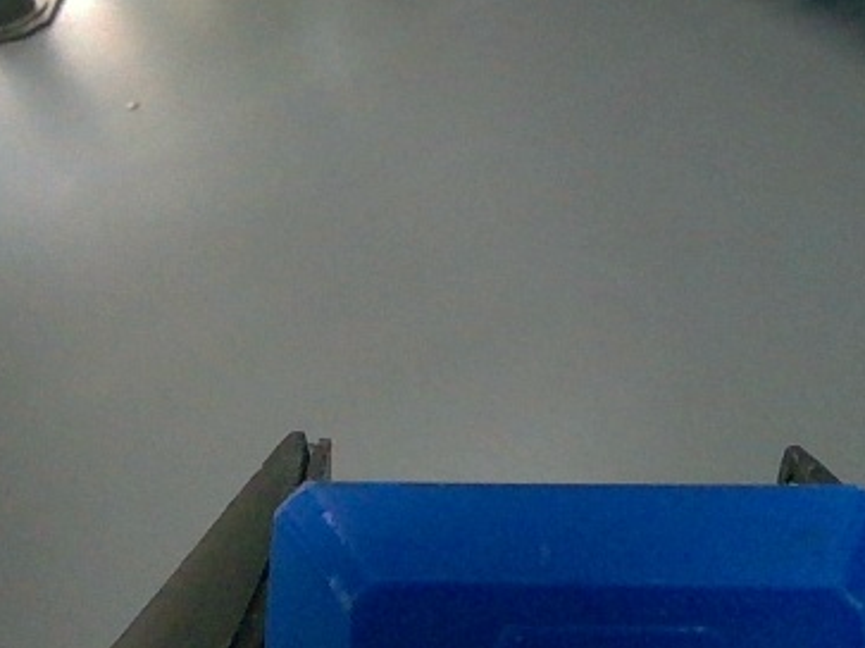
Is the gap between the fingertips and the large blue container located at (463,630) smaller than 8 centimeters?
Yes.
